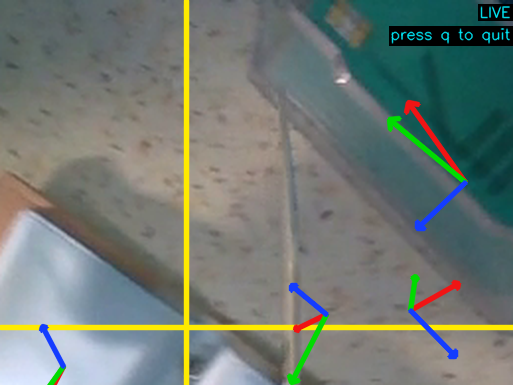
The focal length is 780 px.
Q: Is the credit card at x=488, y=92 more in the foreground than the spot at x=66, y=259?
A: Yes
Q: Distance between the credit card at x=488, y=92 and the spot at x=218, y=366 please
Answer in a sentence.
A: The real-world distance between the credit card at x=488, y=92 and the spot at x=218, y=366 is approximately 10 centimetres.
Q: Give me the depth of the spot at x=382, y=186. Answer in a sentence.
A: From the viewpoint of this photo, the spot at x=382, y=186 is 21 centimetres away.
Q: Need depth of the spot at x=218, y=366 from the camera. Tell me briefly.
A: The depth of the spot at x=218, y=366 is 22 centimetres.
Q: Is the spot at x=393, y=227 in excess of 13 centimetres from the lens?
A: Yes
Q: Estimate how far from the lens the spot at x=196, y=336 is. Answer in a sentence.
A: Along the camera's viewing axis, the spot at x=196, y=336 is 22 centimetres out.
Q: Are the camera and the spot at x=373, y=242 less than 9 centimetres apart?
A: No
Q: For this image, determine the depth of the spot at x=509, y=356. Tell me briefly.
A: The spot at x=509, y=356 sits 21 centimetres from the camera.
